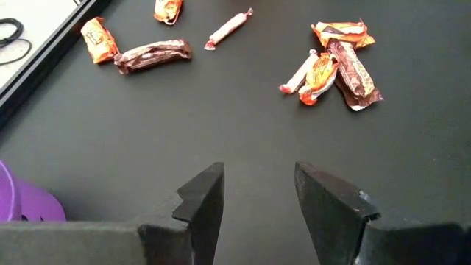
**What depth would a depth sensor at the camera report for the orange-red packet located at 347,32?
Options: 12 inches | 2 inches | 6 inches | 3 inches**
12 inches

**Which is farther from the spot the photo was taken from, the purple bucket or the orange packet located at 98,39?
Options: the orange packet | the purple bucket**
the orange packet

